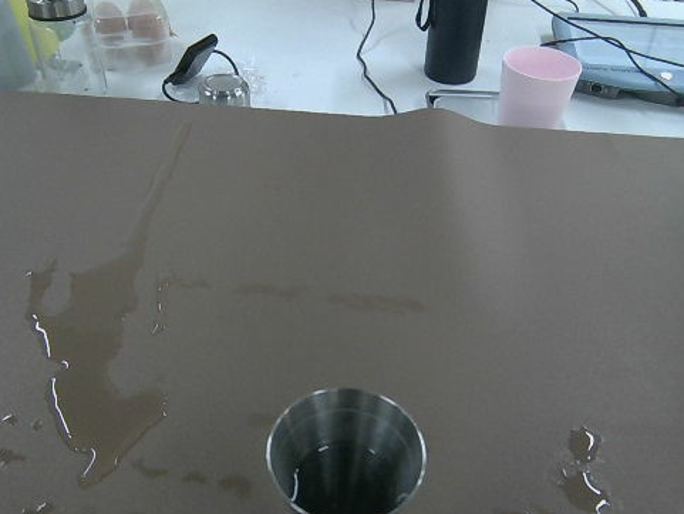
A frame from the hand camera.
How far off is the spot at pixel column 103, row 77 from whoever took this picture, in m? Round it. I'd say 0.68 meters.
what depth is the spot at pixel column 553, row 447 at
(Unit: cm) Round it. Close to 33 centimeters.
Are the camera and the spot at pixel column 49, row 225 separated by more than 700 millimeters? no
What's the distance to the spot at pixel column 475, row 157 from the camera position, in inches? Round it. Close to 21 inches.
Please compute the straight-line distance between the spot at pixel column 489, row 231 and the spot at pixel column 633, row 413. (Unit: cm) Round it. Around 17 centimeters.
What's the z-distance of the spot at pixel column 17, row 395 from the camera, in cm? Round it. Around 35 centimeters.
